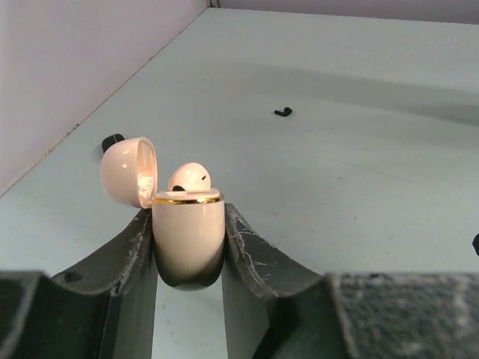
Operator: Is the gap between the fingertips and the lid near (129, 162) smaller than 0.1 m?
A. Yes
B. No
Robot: A
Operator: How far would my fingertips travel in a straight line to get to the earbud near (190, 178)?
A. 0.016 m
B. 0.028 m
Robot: B
